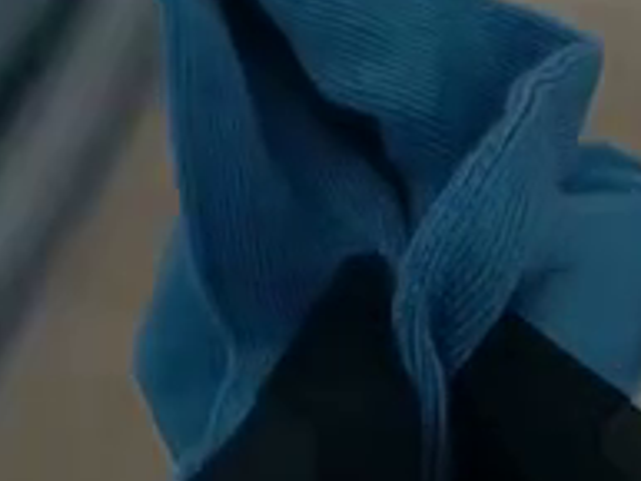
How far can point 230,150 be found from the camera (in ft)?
0.358

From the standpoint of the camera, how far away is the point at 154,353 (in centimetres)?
11.5

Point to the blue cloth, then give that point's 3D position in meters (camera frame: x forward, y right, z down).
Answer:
(363, 157), at (0.114, 0.005, -0.009)

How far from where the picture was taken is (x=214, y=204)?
0.358ft

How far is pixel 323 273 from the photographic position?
111 mm

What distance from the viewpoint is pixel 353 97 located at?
112mm

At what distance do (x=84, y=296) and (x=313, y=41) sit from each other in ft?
1.169

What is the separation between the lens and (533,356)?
8.5cm

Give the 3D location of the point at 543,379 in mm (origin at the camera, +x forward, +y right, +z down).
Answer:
(80, 16, 10)

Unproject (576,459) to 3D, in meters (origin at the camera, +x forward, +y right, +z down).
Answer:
(0.069, 0.016, 0.014)

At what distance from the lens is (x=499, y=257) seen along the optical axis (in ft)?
0.330

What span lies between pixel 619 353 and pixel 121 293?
0.350m

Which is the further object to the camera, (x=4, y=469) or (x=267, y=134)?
(x=4, y=469)

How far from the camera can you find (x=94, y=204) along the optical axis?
0.469 m

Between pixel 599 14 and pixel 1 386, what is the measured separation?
31.0cm

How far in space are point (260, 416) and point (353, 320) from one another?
0.064ft
